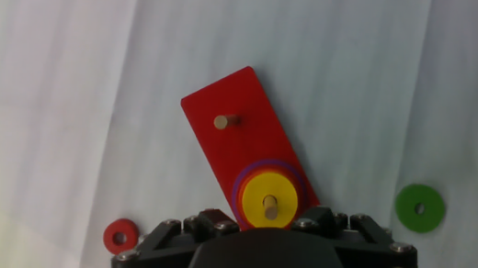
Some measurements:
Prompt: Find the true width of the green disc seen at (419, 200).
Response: 3.5 cm

